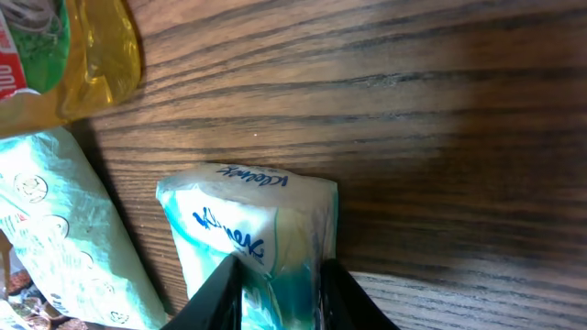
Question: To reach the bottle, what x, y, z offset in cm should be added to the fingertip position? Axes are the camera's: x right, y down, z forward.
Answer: -6.4, -7.1, -1.0

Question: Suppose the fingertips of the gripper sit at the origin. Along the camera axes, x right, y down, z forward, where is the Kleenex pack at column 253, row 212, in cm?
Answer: -1.0, -2.1, -1.2

